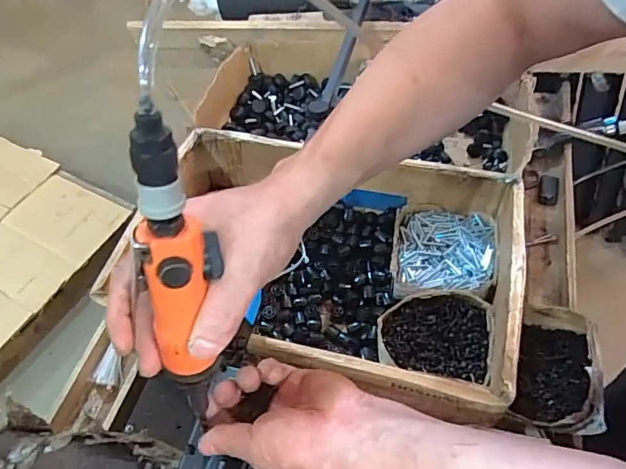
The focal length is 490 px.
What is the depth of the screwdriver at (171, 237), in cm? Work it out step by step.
Edges: (169, 129), (193, 409)
Actual size across the line of sight ≈ 17.6 cm
Size in the image = sqrt((193 - 169)^2 + (409 - 129)^2) = 281 px
Distance = focal length * actual size / size in the image = 490 * 17.6 / 281 = 30.7 cm
